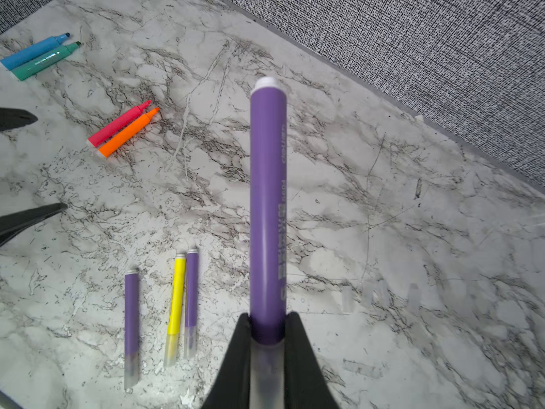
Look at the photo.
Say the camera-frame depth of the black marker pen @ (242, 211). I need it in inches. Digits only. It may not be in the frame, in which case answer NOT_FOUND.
NOT_FOUND
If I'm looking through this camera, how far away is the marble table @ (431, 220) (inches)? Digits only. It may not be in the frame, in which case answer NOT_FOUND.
16.9
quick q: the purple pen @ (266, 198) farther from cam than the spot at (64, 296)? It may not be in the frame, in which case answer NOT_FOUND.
No.
